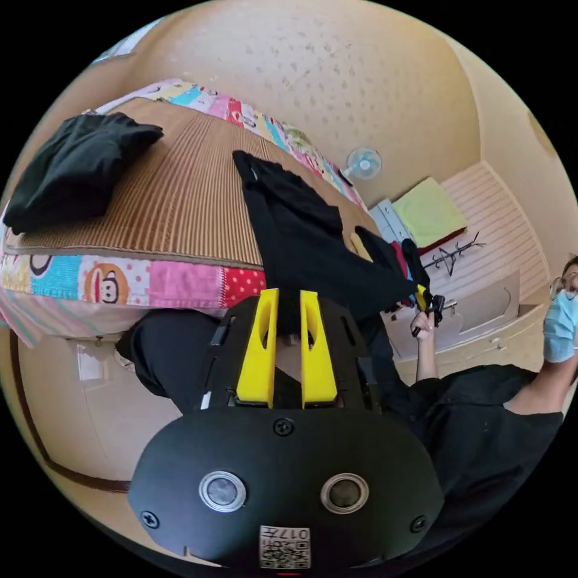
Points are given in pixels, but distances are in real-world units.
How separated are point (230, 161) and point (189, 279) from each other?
0.482m

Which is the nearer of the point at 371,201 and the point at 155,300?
the point at 155,300

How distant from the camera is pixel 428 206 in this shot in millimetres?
1828

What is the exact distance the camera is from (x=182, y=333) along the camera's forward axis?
0.255 meters

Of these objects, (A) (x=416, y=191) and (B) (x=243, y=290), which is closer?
(B) (x=243, y=290)

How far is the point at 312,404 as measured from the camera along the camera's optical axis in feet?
0.196

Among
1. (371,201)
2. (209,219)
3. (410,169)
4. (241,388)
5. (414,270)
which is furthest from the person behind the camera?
(371,201)

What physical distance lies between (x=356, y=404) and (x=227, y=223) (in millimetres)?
409

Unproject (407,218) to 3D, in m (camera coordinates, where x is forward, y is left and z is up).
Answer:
(2.101, -1.811, 1.181)

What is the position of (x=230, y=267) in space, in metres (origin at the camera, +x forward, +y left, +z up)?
(0.328, 0.121, 0.056)

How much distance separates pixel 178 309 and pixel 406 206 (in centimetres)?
306.5

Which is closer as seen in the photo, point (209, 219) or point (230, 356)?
point (230, 356)

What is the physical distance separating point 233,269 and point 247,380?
0.298 meters

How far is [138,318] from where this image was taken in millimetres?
234

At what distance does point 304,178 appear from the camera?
841 mm

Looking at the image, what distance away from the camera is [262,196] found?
1.470 feet

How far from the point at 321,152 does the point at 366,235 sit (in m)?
1.412

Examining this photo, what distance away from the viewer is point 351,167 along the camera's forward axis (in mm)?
1551

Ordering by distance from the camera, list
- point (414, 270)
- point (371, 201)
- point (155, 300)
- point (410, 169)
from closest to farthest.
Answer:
point (155, 300), point (414, 270), point (410, 169), point (371, 201)

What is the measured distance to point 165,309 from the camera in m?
0.253

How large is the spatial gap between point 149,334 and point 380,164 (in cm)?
221.7

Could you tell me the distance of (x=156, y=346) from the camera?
0.731ft

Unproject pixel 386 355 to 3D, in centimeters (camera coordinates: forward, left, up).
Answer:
(61.0, -39.3, -24.9)
